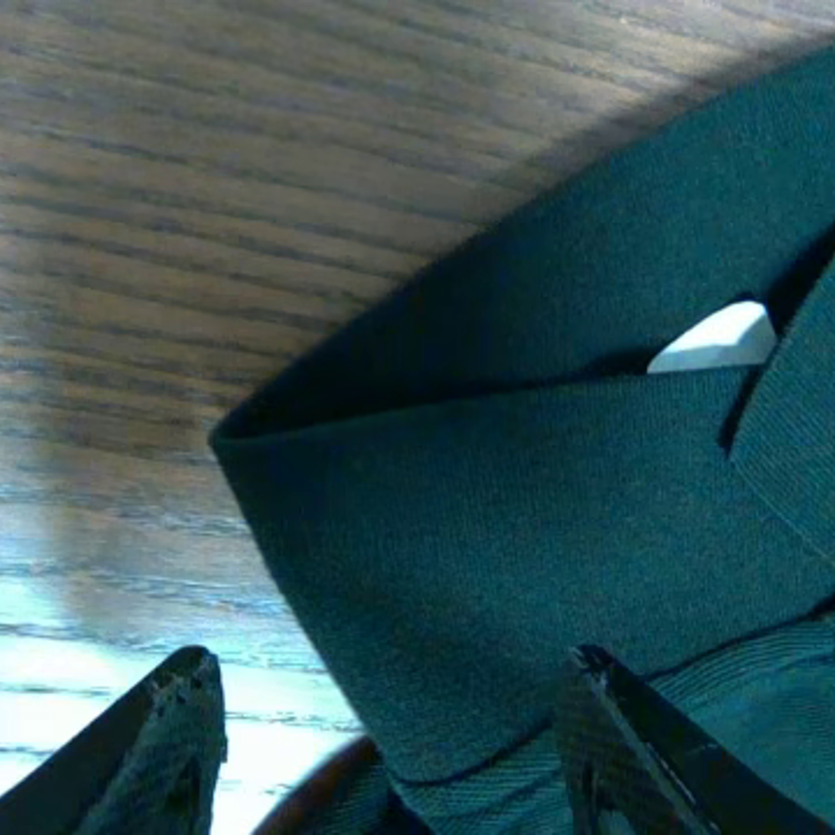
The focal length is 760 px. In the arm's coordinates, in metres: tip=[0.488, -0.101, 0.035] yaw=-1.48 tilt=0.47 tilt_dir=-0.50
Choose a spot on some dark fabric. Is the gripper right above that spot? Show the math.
Dark fabric: pixel (513, 499)
Spot straight below the gripper: (332, 603)
Gap right in the image: about 0.034 m
Gap up in the image: about 0.017 m
Image right, in the arm's axes = (cos(yaw), sin(yaw)) = (cos(-1.48), sin(-1.48)) = (0.091, -0.996)
Image up, in the arm's axes = (-sin(yaw), cos(yaw)) = (0.996, 0.091)
Move = gap right * image right + gap up * image up = 0.034 * (0.091, -0.996) + 0.017 * (0.996, 0.091) = (0.020, -0.032) m
Goal = tip + move = (0.488, -0.101) + (0.020, -0.032) = (0.508, -0.133) m
Distance to move = sqrt(0.020^2 + (-0.032)^2) = 0.038 m
Lined up (within 0.02 m)? 0.038 >= 0.02, so no
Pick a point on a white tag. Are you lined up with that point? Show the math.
White tag: pixel (729, 339)
Spot straight below the gripper: (332, 603)
Gap right in the image: about 0.083 m
Gap up in the image: about 0.047 m
Image right, in the arm's axes = (cos(yaw), sin(yaw)) = (cos(-1.48), sin(-1.48)) = (0.091, -0.996)
Image up, in the arm's axes = (-sin(yaw), cos(yaw)) = (0.996, 0.091)
Move = gap right * image right + gap up * image up = 0.083 * (0.091, -0.996) + 0.047 * (0.996, 0.091) = (0.054, -0.078) m
Goal = tip + move = (0.488, -0.101) + (0.054, -0.078) = (0.542, -0.179) m
Distance to move = sqrt(0.054^2 + (-0.078)^2) = 0.095 m
Lined up (within 0.02 m)? 0.095 >= 0.02, so no
